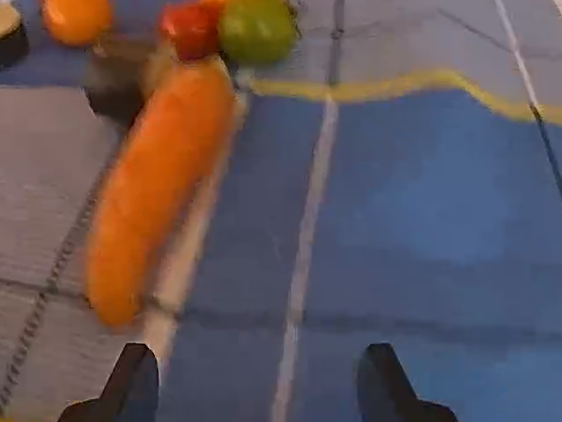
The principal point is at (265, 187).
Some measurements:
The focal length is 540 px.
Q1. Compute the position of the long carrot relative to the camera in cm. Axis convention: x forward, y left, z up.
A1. [17.8, 2.6, 2.4]

